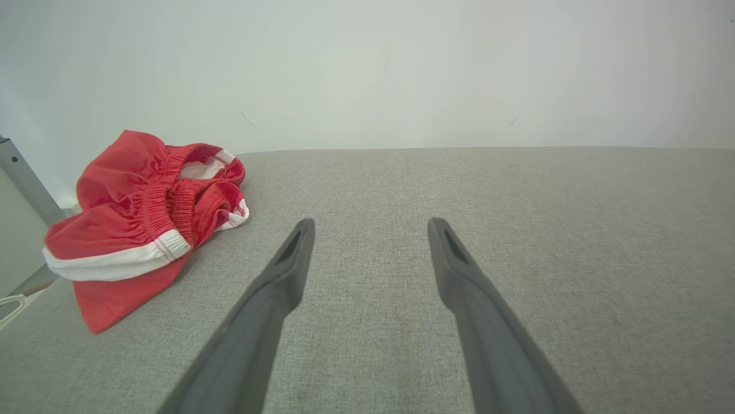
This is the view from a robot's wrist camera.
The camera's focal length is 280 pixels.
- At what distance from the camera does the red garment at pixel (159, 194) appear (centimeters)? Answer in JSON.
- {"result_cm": 24.5}
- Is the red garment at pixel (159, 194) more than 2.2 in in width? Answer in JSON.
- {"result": true}
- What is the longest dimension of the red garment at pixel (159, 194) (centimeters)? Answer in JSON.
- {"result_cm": 20.3}
